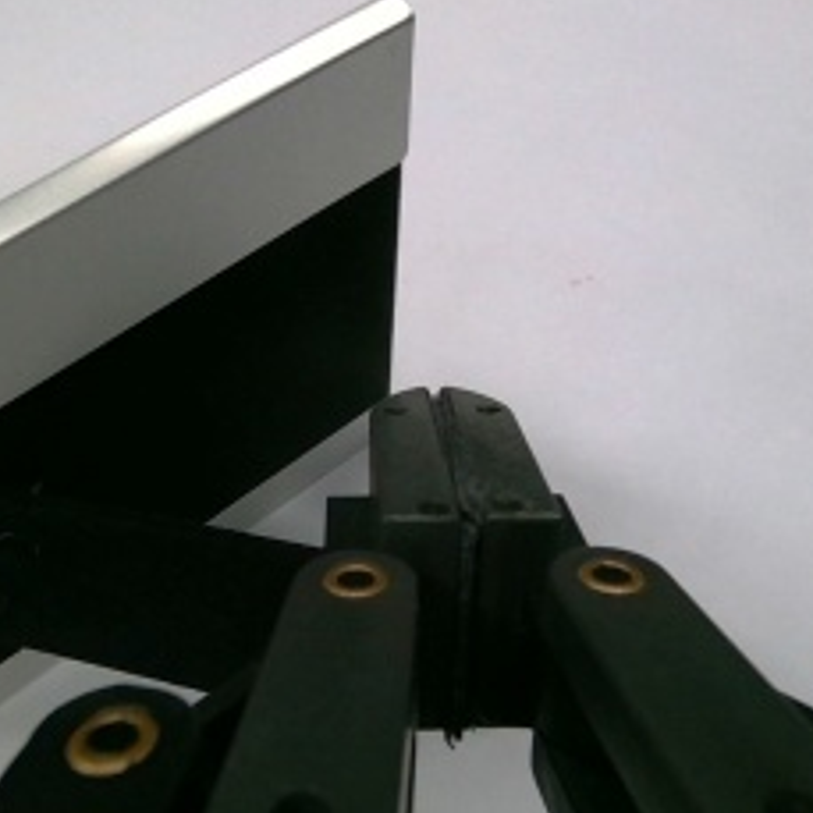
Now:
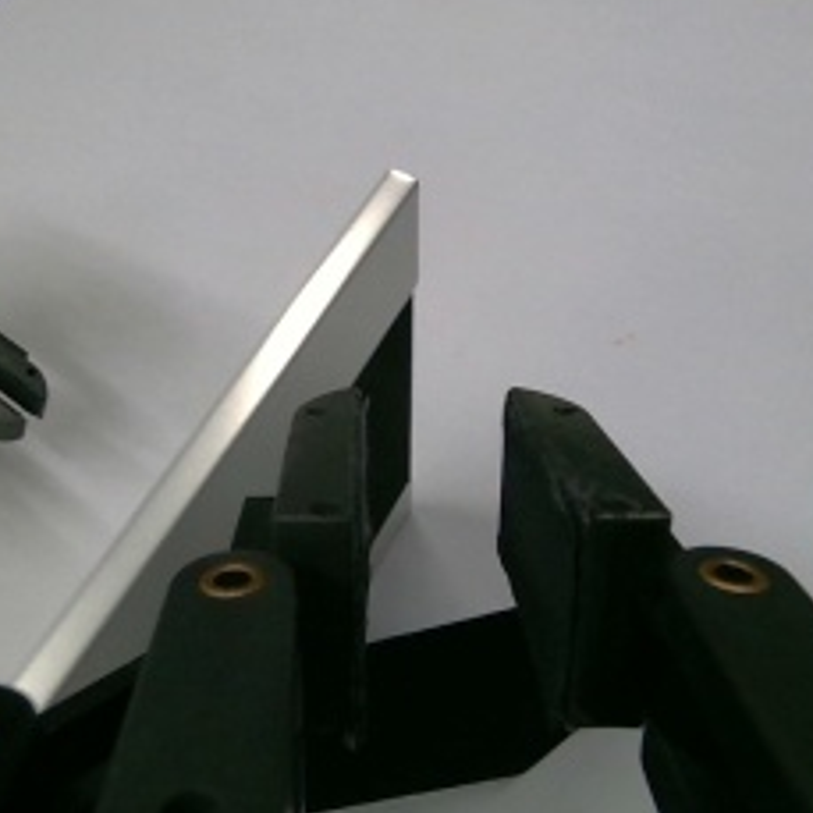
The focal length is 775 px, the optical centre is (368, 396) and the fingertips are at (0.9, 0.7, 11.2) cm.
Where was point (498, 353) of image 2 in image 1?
[451, 278]
